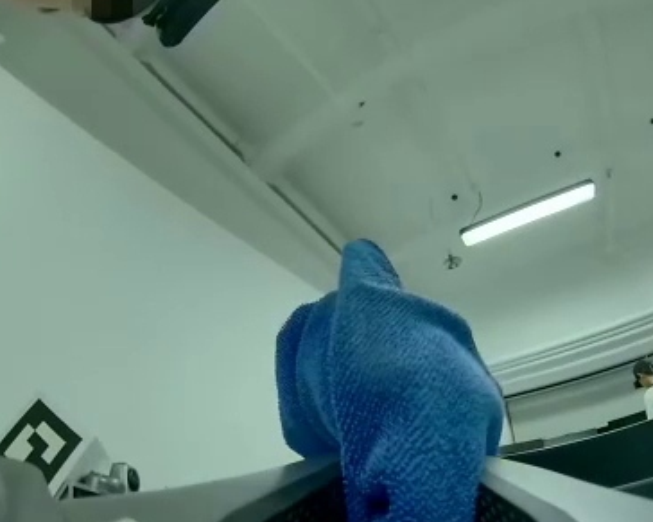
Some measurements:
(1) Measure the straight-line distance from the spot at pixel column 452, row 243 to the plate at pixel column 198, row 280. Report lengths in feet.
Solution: No plate in this image.
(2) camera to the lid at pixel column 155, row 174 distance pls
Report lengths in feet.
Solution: Not in this picture.
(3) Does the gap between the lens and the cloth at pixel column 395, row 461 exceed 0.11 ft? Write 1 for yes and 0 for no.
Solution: 1
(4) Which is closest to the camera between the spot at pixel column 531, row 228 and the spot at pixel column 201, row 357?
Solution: spot at pixel column 201, row 357
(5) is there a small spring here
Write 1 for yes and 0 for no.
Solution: 0
